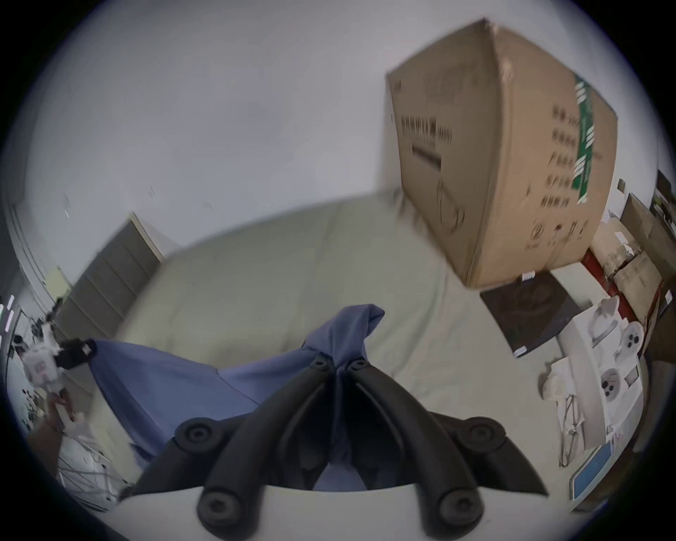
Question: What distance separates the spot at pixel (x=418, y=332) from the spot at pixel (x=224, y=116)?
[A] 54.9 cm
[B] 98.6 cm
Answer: [B]

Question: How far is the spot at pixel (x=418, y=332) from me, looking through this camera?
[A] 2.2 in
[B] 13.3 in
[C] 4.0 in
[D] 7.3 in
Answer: [B]

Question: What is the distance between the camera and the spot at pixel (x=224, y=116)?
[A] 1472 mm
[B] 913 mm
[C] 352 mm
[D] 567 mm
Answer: [D]

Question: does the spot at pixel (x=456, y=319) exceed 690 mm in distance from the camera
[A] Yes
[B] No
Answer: [B]

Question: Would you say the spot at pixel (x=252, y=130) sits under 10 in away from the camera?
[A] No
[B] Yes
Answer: [A]

